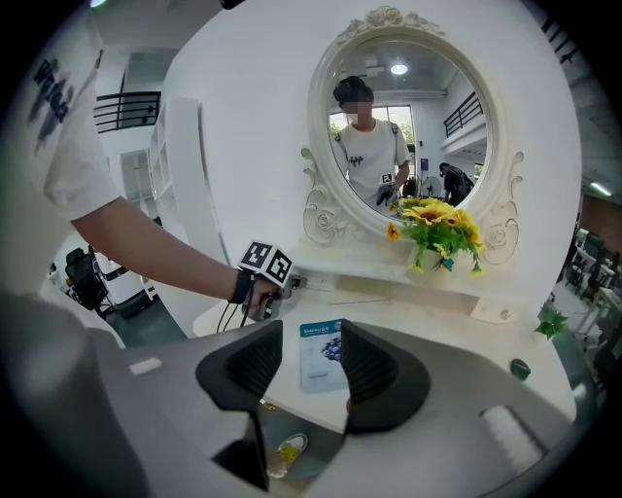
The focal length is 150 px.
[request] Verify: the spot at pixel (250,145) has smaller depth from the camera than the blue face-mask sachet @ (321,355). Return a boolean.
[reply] false
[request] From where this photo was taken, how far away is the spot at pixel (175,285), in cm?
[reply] ~19.0 cm
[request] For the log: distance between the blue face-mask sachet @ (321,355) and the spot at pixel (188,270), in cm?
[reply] ~28.1 cm
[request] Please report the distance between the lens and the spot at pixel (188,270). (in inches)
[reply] ~7.6 in
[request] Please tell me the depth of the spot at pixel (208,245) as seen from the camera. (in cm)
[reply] ~103.8 cm
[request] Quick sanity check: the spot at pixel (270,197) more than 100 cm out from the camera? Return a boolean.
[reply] false
